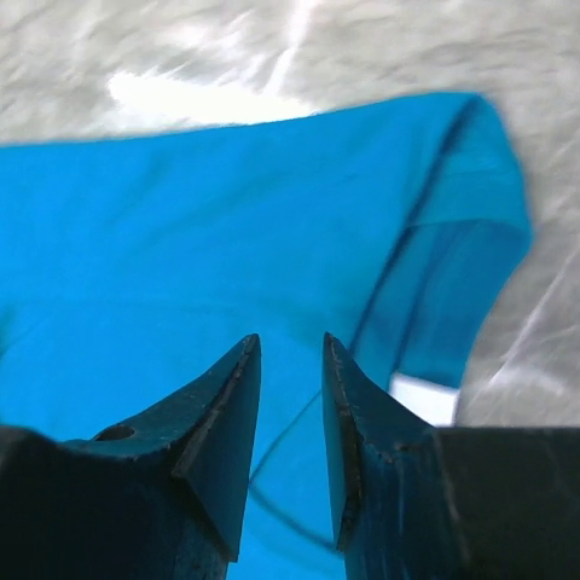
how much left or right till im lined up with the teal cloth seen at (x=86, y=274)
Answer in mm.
90 mm left
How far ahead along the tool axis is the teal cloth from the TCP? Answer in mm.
53 mm
